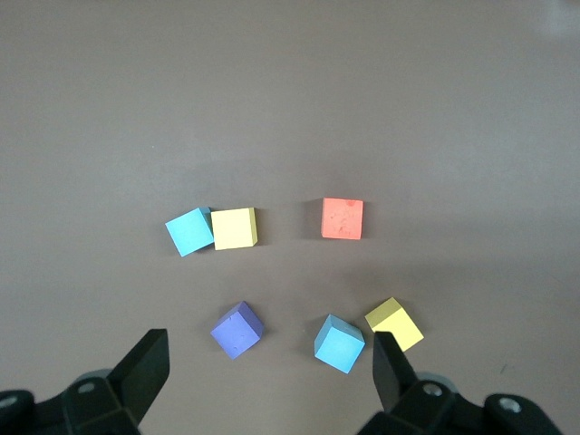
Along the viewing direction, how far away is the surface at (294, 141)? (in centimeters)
60.7 centimeters
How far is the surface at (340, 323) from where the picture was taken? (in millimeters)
601 millimeters
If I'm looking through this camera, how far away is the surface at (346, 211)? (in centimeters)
55.4 centimeters
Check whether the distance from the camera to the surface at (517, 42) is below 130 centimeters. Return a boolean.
true
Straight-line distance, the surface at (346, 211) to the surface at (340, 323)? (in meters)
0.197 meters
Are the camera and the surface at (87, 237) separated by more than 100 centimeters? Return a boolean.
false
